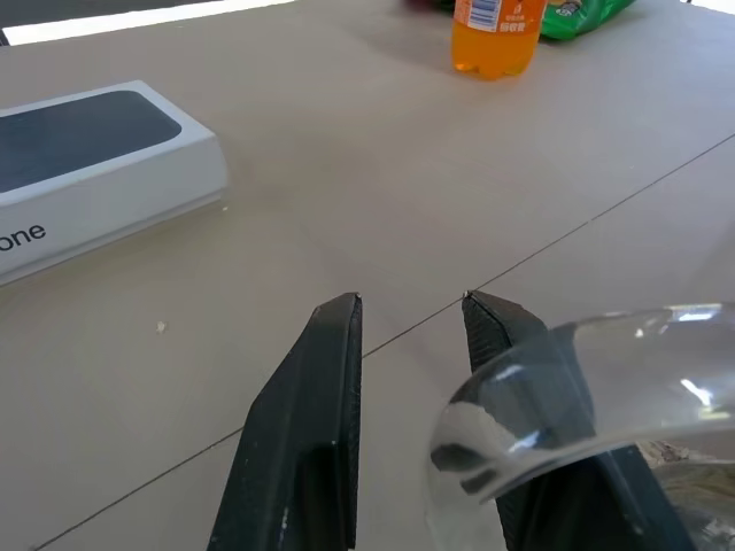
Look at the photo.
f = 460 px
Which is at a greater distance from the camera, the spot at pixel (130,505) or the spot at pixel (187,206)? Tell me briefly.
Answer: It would be the spot at pixel (187,206).
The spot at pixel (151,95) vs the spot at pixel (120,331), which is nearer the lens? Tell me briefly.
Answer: The nearer one is the spot at pixel (120,331).
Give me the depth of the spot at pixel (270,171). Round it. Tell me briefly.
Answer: 23 cm, roughly.
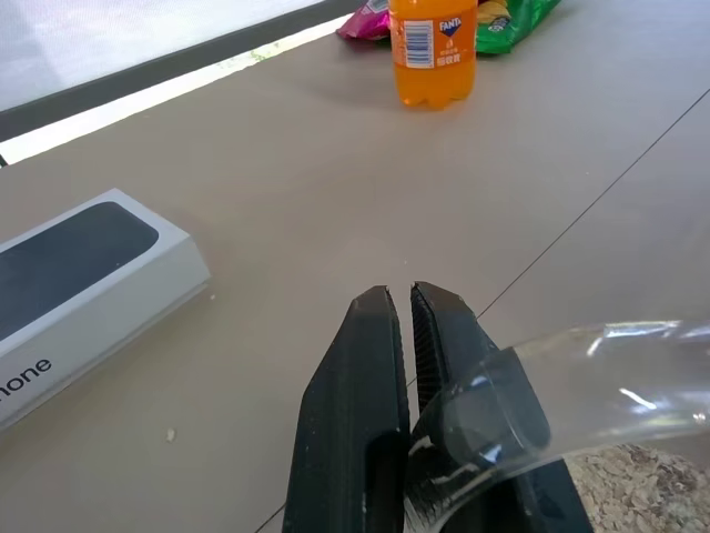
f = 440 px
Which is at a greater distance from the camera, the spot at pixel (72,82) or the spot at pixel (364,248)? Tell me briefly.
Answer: It would be the spot at pixel (72,82).
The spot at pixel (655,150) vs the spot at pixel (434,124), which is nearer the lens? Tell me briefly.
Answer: The nearer one is the spot at pixel (655,150).
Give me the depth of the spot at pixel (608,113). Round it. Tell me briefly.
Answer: 29 cm, roughly.
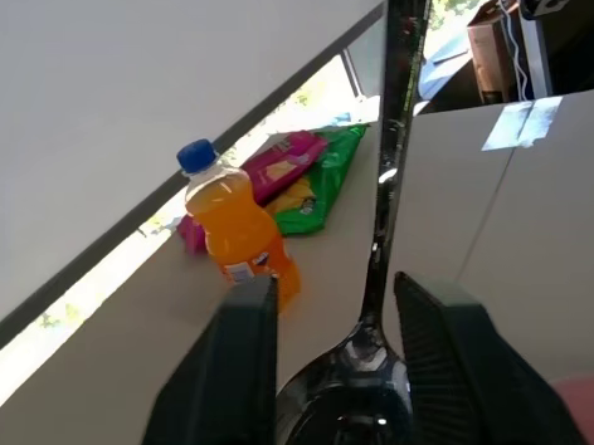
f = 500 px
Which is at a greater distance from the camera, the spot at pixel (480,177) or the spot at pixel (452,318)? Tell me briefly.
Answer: It would be the spot at pixel (480,177).
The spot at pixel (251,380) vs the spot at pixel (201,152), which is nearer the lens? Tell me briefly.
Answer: The nearer one is the spot at pixel (251,380).
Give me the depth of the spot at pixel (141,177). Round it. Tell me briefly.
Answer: 76 cm, roughly.
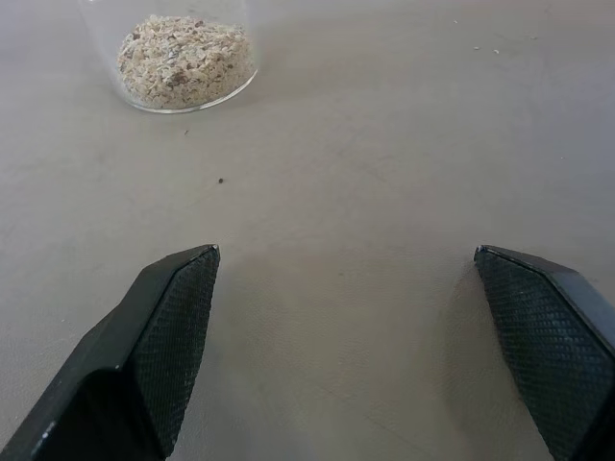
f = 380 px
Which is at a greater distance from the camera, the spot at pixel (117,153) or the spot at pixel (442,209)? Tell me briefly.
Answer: It would be the spot at pixel (117,153).
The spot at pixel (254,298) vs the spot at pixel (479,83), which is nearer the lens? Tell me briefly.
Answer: The nearer one is the spot at pixel (254,298).
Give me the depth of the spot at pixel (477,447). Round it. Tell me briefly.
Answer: 8 cm, roughly.
